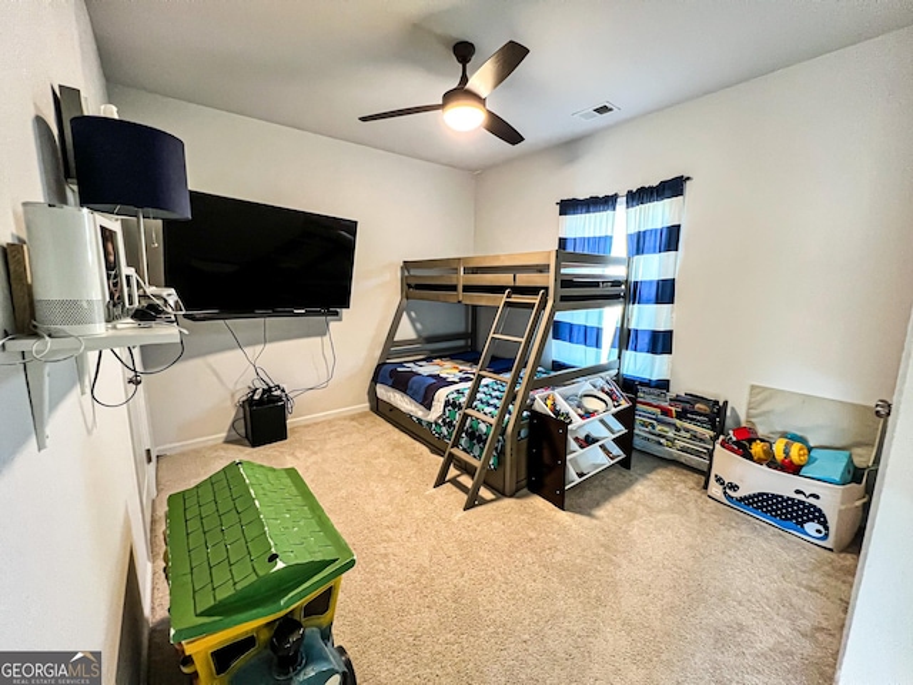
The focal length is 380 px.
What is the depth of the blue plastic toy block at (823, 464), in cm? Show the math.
Endpoints: (800, 469), (854, 469)
Physical span ≈ 29.7 cm
Span in the image = 854 − 800 = 54 px
Depth = focal length × physical span ÷ span in the image = 380 × 29.7 ÷ 54 = 209.0 cm
